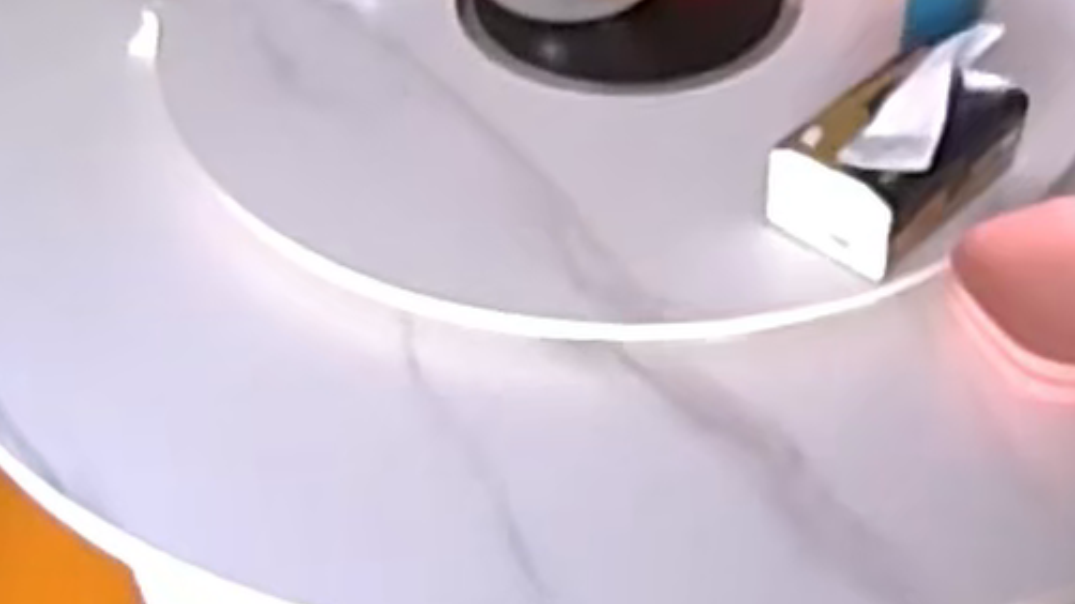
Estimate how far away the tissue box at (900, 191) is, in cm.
105.6
